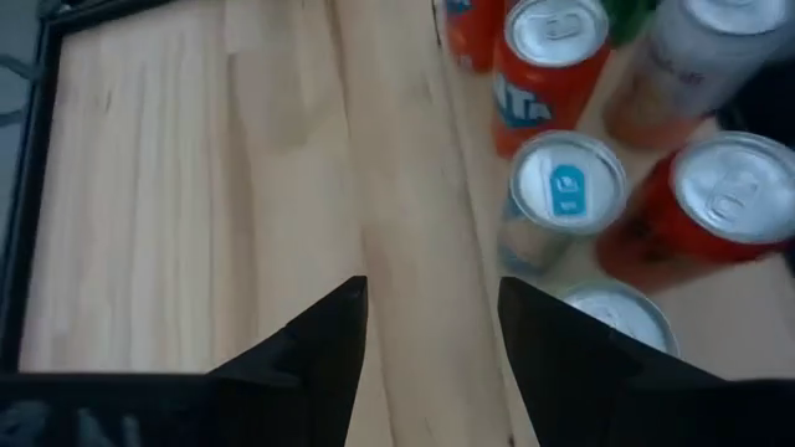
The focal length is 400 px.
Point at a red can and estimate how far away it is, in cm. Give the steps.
Location: (708, 217)
Opposite edges: (678, 152), (716, 270)
Span in the image = sqrt((716 - 678)^2 + (270 - 152)^2) = 124 px
Actual span: about 6.1 cm
Depth = focal length * actual span / span in the image = 400 * 6.1 / 124 = 19.7 cm
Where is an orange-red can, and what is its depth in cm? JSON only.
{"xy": [476, 51], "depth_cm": 33.4}
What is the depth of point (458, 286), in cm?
35.8
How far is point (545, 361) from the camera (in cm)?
7.9
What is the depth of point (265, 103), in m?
0.457
